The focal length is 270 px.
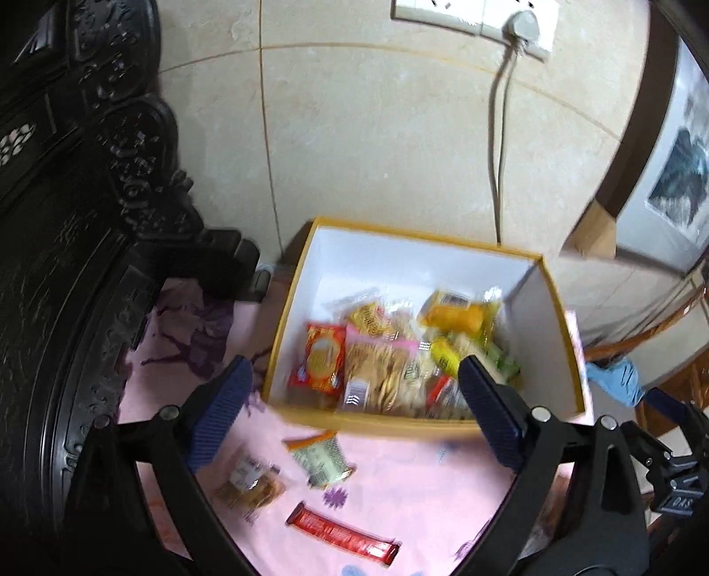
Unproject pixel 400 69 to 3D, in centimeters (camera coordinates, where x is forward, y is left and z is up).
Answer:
(20.7, -4.6, 21.0)

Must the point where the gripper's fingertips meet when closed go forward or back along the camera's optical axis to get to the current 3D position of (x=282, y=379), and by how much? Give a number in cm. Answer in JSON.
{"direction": "forward", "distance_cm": 11.8}

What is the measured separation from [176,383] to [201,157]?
0.991ft

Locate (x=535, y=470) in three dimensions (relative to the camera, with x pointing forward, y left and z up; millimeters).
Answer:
(44, -45, -47)

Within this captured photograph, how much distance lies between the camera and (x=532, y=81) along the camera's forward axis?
0.612ft

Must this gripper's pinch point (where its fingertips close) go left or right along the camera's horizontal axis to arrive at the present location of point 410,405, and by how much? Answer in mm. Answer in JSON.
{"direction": "right", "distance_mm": 61}

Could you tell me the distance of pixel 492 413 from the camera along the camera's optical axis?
3.13 inches

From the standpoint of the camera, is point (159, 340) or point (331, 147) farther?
point (159, 340)

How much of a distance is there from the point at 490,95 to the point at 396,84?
0.103 m

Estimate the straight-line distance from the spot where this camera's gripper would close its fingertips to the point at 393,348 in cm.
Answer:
16.0

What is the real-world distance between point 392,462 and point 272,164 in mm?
383

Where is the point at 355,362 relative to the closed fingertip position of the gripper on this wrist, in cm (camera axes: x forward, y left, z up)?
(13.8, -0.2, -4.7)

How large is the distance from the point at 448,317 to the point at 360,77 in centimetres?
30.9

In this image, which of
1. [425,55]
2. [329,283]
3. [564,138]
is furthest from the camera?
[329,283]

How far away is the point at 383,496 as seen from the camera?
0.235m

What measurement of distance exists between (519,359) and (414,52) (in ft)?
1.371

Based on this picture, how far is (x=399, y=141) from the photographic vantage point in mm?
273

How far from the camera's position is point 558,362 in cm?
25.2

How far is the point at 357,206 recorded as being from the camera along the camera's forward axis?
1.142 feet

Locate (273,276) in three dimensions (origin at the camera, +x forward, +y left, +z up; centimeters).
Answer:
(42.0, 12.7, 0.9)

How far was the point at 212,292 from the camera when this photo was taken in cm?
37.1

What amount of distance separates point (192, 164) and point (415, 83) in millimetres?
290

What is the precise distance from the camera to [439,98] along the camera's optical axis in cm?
22.7

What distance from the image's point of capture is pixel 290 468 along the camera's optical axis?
0.249 metres

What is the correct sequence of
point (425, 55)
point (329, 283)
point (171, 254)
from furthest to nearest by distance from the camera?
point (329, 283), point (171, 254), point (425, 55)

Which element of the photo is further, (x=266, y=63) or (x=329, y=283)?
(x=329, y=283)
